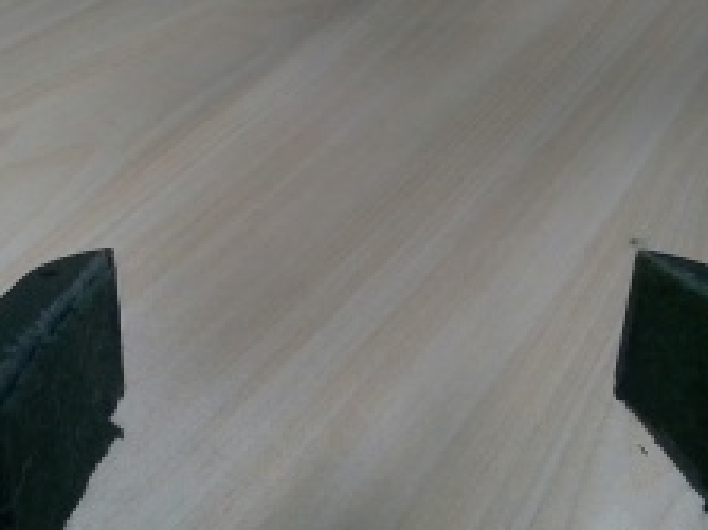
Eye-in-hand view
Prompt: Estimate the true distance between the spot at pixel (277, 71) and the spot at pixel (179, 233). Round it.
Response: 7 centimetres

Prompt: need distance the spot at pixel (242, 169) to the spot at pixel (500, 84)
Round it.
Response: 10 centimetres

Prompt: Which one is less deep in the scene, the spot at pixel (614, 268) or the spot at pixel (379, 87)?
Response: The spot at pixel (614, 268)

